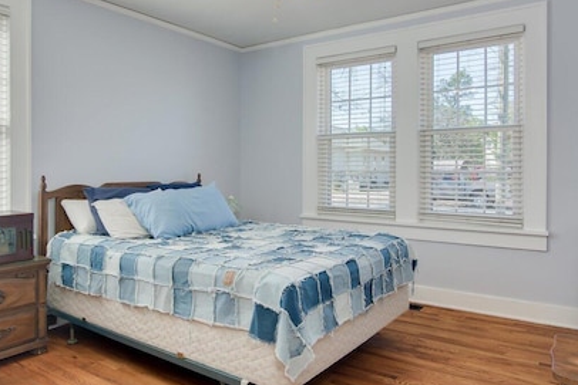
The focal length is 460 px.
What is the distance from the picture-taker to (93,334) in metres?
3.36

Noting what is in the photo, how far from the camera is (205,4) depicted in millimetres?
3820

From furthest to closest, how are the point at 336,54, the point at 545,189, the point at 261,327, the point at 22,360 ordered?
the point at 336,54
the point at 545,189
the point at 22,360
the point at 261,327

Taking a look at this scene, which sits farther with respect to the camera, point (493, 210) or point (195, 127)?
point (195, 127)

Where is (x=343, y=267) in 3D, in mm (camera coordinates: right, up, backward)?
(293, -407, -2520)

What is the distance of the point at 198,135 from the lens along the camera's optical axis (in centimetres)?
478

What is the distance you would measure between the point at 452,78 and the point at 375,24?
0.90 meters

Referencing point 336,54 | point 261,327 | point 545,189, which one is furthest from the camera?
point 336,54

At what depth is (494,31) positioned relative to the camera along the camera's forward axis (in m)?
3.81

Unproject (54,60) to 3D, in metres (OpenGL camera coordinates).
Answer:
(-1.82, 1.03, -3.39)

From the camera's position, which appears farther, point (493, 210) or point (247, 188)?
point (247, 188)

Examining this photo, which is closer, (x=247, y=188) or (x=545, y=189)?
(x=545, y=189)

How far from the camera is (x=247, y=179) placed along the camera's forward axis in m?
5.32

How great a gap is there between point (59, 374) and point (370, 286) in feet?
6.34

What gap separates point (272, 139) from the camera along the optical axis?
510cm

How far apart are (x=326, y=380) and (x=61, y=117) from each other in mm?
2721

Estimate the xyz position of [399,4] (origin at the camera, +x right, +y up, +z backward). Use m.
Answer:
(0.94, 1.62, -3.93)

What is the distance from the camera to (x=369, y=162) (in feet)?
14.9

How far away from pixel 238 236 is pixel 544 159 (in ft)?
8.06

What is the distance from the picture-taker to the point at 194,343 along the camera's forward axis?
2427 millimetres

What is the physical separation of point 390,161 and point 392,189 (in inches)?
10.7

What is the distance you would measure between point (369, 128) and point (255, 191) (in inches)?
59.7

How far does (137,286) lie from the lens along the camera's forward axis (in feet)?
8.69
